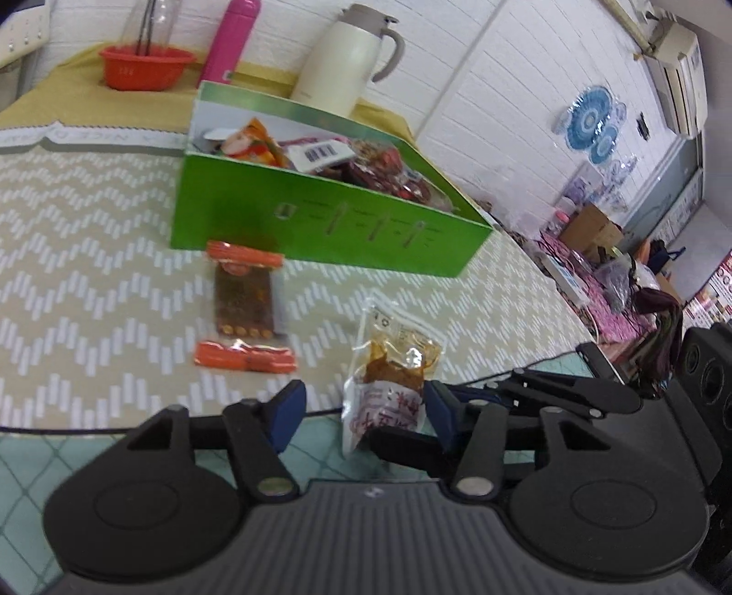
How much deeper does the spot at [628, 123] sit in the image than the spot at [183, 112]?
73.7 cm
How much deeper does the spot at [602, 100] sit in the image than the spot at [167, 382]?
79.5 cm
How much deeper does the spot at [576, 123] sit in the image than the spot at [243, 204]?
79.9 cm
